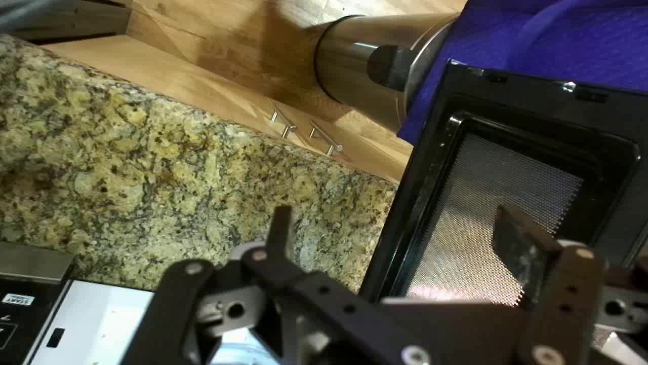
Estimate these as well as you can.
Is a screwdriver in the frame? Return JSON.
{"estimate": false}
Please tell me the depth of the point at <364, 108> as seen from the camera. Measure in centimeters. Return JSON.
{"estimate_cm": 94.9}
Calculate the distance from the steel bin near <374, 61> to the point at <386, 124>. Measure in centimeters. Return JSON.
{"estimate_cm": 14.5}
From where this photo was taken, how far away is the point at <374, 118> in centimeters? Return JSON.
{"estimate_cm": 91.3}
